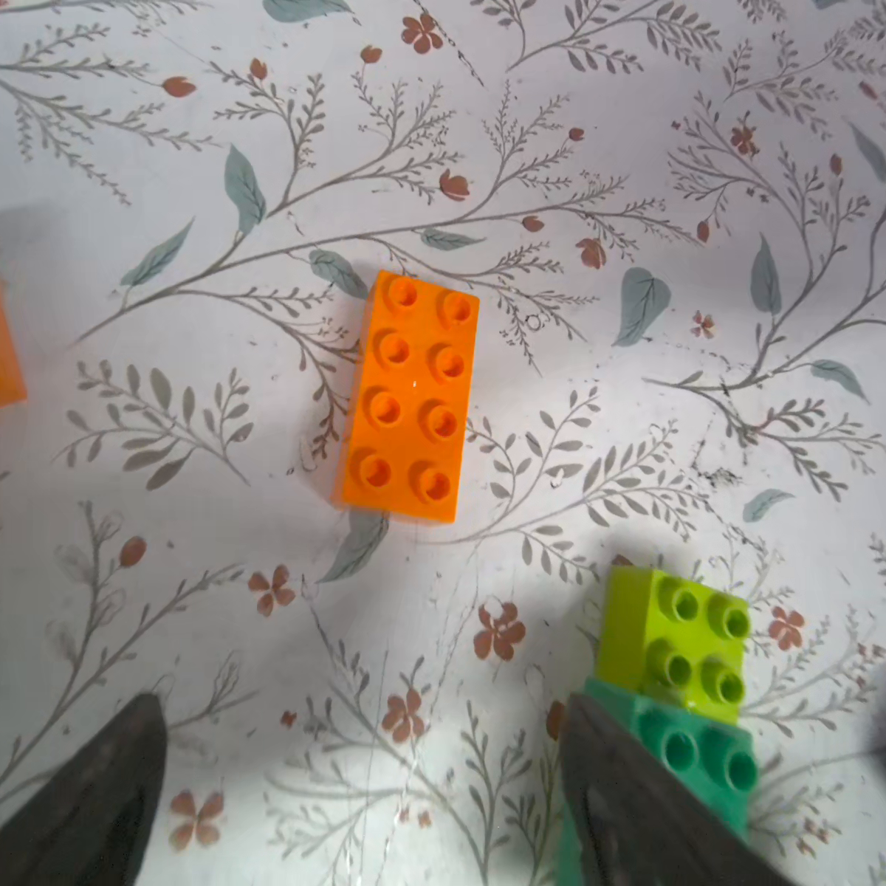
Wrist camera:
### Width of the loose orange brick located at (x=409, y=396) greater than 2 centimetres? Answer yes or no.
yes

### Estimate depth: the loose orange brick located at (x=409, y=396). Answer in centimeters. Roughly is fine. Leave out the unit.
14

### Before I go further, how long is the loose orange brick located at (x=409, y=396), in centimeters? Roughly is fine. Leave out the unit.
6

